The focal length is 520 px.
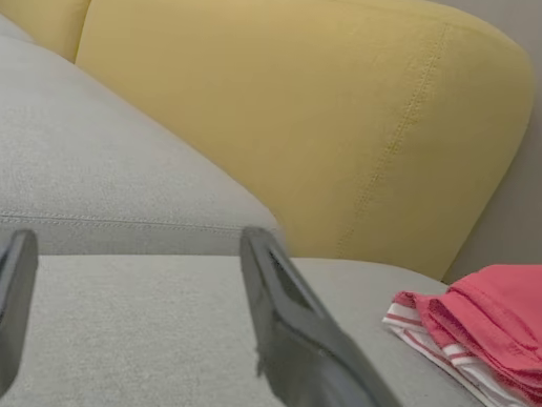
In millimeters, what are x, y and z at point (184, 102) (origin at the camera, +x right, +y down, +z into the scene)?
(-172, -204, 1026)

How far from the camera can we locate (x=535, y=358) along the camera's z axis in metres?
0.356

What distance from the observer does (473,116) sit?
30.29 inches

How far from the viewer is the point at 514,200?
923 mm

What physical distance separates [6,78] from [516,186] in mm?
848

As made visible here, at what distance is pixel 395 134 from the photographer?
73.0 cm

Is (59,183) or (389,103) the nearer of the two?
(59,183)

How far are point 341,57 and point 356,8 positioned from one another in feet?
0.287

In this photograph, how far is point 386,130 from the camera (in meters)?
0.733

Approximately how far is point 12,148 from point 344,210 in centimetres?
45.4

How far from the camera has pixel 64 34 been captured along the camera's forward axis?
1501mm

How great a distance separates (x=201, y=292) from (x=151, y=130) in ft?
1.807

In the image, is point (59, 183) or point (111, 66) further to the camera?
point (111, 66)

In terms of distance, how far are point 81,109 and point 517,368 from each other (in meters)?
0.668

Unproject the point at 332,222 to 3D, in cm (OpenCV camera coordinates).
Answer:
(8.2, 2.6, 77.2)

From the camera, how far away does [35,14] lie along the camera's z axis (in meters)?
1.709

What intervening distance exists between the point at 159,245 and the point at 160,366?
31.5 centimetres

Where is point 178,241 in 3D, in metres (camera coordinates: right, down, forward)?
(-0.106, 0.044, 0.591)

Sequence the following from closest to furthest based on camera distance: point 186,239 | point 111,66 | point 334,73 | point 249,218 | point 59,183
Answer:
point 59,183 < point 186,239 < point 249,218 < point 334,73 < point 111,66

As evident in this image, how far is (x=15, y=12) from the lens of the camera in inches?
74.50

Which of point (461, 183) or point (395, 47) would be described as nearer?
point (395, 47)

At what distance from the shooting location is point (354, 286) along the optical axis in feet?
1.718

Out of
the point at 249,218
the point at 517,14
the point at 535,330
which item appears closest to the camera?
the point at 535,330
